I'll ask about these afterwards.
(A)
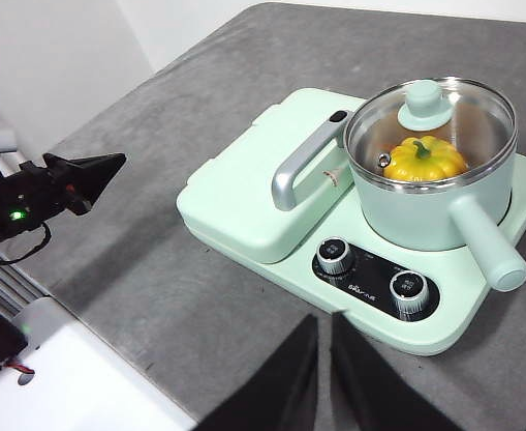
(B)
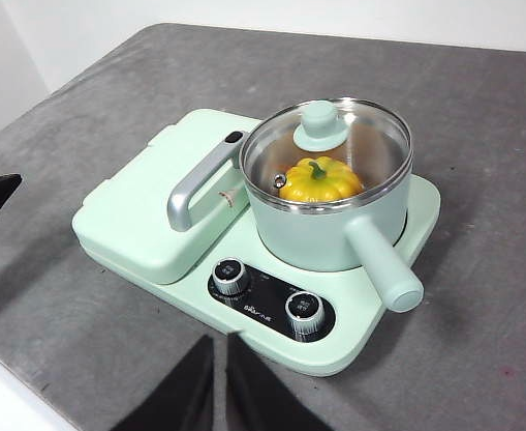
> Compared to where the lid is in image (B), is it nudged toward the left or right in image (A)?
right
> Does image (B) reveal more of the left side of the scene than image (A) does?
no
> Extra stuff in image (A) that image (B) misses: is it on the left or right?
left
